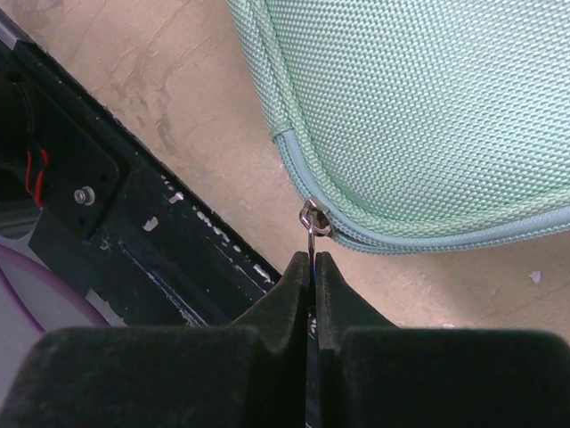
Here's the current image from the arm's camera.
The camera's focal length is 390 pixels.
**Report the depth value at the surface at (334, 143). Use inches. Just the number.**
4.5

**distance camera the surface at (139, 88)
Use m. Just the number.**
0.259

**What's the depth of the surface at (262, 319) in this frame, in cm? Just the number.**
8.3

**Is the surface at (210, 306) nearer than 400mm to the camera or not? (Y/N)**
Y

